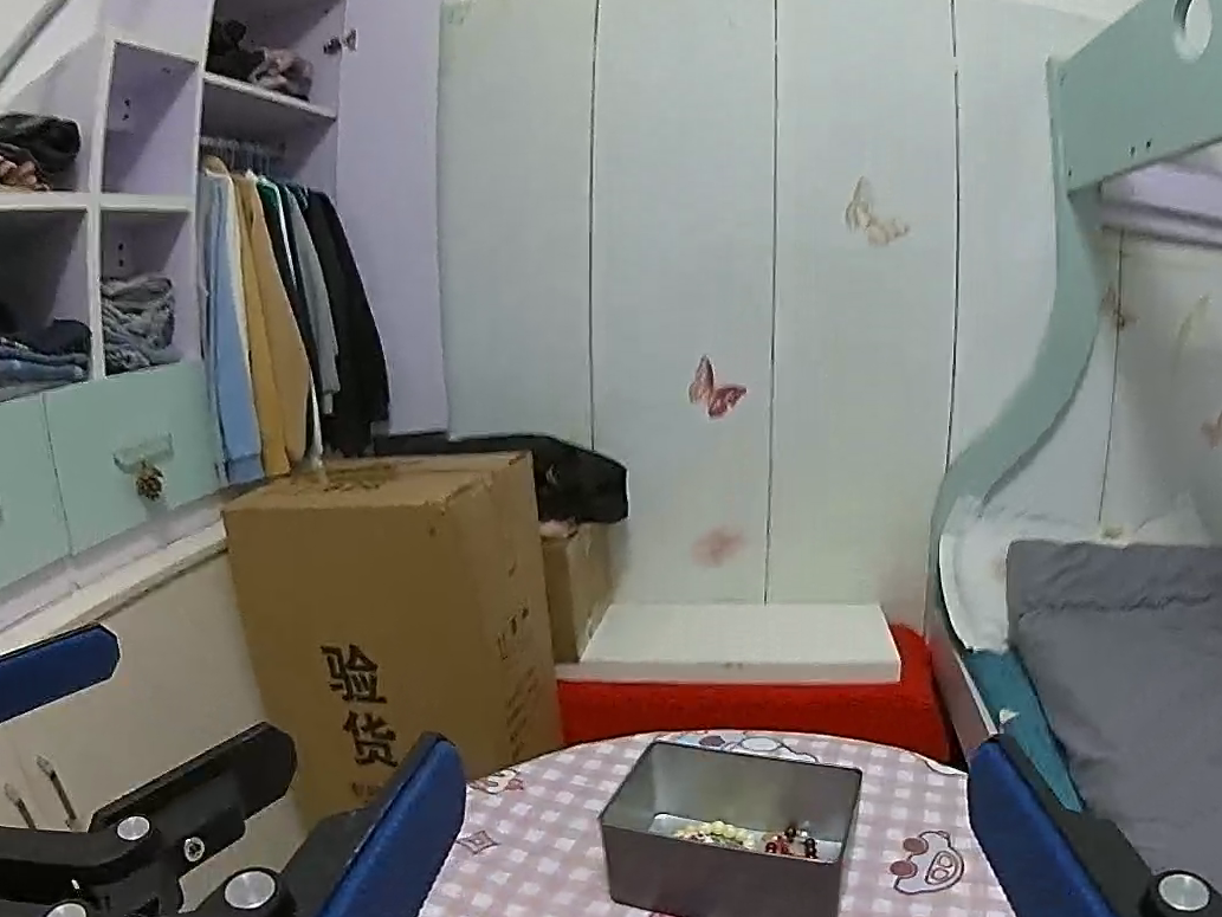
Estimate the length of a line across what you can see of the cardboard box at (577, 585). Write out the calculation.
True size ≈ 24.9 cm
Edge pixels: (576, 524), (580, 652)
Size in the image = √((580 − 576)² + (652 − 524)²) = 128 px
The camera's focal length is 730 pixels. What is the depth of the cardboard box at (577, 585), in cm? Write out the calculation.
Distance = focal length × true size / size in the image = 730 × 24.9 / 128 = 142.0 cm
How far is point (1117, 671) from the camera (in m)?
1.033
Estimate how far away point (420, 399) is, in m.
1.526
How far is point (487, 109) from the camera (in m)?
1.381
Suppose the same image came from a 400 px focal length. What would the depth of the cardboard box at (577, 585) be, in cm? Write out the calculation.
Distance = focal length × true size / size in the image = 400 × 24.9 / 128 = 77.8 cm
